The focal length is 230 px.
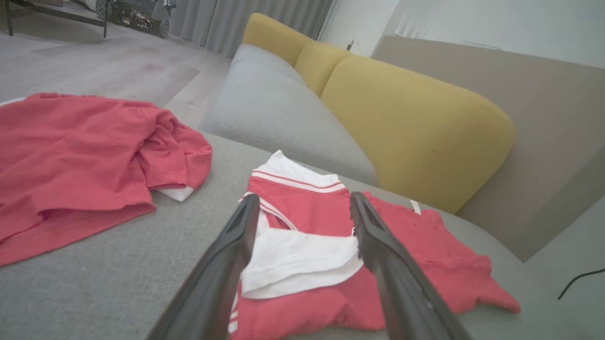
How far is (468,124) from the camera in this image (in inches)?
25.30

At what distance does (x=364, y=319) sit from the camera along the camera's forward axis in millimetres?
206

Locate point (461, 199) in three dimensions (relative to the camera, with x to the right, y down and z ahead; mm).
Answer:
(549, 103, 786)

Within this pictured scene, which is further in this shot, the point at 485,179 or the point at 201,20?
the point at 201,20

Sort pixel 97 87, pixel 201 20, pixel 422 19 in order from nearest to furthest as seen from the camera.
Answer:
pixel 97 87, pixel 422 19, pixel 201 20

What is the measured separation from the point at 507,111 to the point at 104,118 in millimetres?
1106

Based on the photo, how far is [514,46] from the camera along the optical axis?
42.66 inches

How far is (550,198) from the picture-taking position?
24.61 inches

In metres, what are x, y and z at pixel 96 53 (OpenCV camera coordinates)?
(-1.332, -0.761, 1.471)

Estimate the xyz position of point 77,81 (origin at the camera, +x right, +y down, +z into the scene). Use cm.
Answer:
(-109.4, -43.6, 109.8)

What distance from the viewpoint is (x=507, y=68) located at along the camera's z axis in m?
0.841

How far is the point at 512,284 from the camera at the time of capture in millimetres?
407

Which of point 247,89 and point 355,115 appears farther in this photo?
point 355,115

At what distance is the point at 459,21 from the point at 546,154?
1.217 meters

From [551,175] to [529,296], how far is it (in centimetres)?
43.8

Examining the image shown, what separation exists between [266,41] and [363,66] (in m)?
1.768

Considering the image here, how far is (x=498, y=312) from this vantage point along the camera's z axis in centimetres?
31.3

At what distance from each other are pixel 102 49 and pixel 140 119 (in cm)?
197.9

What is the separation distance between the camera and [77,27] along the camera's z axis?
175.3 centimetres

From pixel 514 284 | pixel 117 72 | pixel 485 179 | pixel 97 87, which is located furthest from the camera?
pixel 117 72

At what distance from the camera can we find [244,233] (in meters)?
0.084

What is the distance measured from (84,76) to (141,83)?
0.881 feet

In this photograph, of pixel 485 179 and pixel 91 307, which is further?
pixel 485 179
